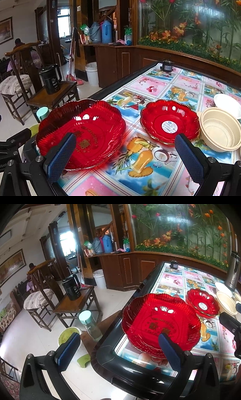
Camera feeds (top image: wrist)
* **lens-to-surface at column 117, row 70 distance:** 1618mm
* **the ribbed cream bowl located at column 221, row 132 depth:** 237mm
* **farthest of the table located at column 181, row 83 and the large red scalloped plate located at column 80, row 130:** The table
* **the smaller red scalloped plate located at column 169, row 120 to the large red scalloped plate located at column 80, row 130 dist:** 235mm
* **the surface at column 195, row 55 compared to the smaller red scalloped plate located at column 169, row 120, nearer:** The smaller red scalloped plate located at column 169, row 120
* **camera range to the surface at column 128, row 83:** 496mm
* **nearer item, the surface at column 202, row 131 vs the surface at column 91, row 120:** The surface at column 202, row 131
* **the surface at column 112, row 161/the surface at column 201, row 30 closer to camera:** The surface at column 112, row 161
